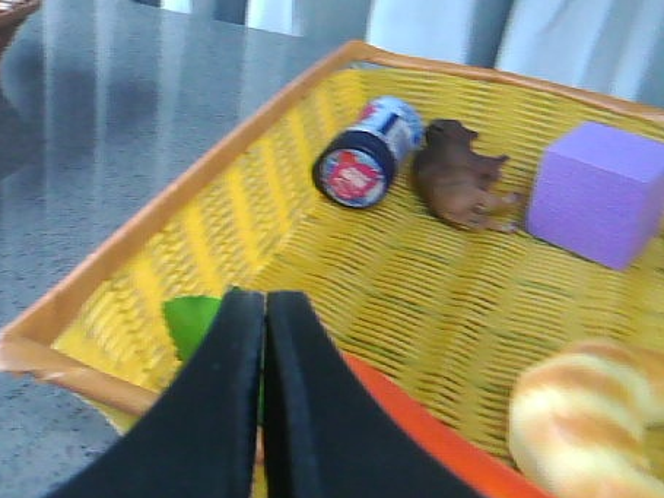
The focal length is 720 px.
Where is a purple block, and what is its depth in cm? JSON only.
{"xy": [607, 178], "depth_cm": 39.6}
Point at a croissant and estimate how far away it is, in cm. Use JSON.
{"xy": [584, 405], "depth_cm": 27.5}
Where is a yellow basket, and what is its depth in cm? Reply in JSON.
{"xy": [448, 308], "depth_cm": 37.8}
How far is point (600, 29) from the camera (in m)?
0.642
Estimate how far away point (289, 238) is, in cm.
41.7
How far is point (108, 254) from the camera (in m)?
0.283
